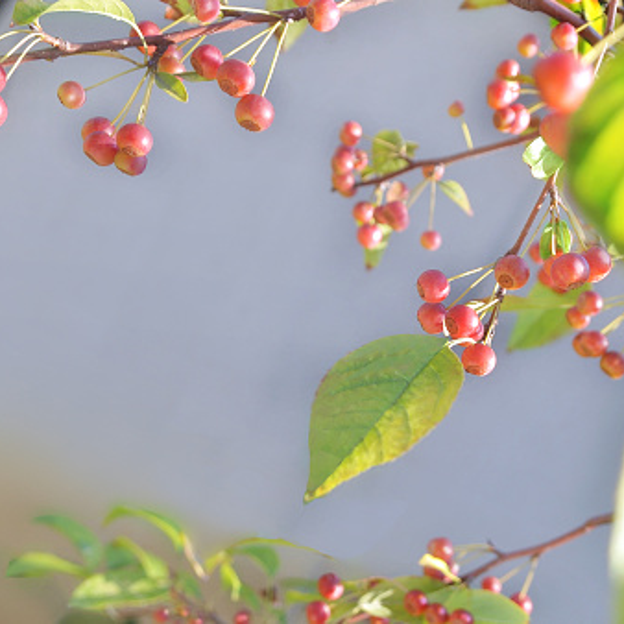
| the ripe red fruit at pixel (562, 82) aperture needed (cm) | 1.0 |
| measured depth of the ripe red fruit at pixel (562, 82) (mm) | 173 |
